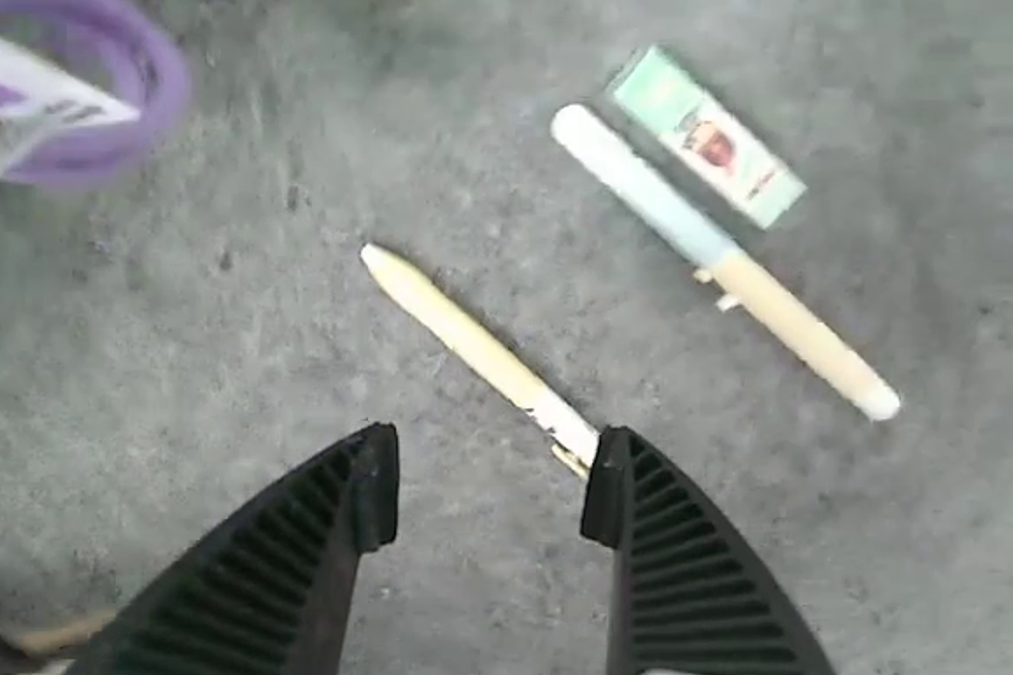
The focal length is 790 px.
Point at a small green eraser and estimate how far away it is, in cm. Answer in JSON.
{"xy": [652, 90], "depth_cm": 22.7}
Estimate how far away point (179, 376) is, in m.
0.242
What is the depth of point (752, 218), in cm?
23.7
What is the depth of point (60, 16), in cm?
21.7
